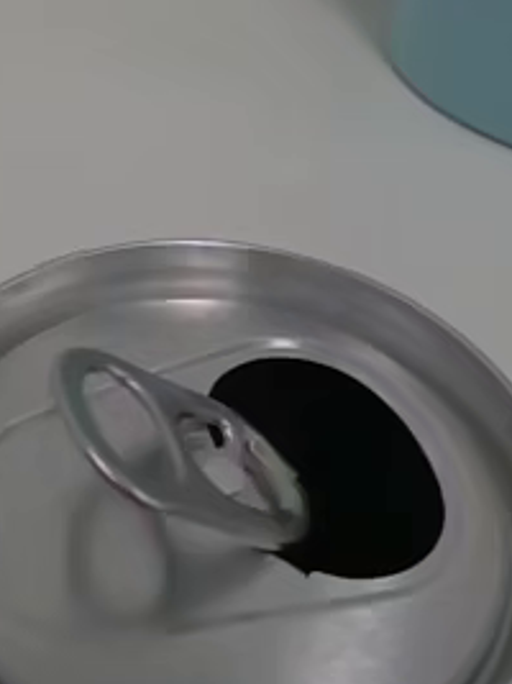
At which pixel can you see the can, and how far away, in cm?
(224,651), 6.9 centimetres
